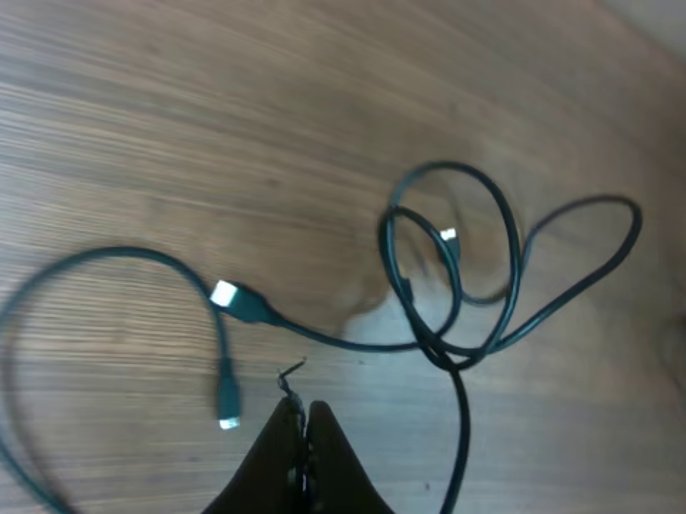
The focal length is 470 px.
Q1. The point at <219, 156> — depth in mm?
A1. I'd estimate 285 millimetres.

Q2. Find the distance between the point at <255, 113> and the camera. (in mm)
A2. Estimated at 295 millimetres.

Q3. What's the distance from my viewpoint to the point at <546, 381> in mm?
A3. I'd estimate 467 millimetres.

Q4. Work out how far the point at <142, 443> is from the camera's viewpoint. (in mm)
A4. The depth is 274 millimetres.

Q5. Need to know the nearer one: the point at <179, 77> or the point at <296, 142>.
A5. Should be the point at <179, 77>.

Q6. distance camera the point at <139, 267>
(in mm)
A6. It's 265 millimetres away.

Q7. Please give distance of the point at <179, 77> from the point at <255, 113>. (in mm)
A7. Around 50 millimetres.

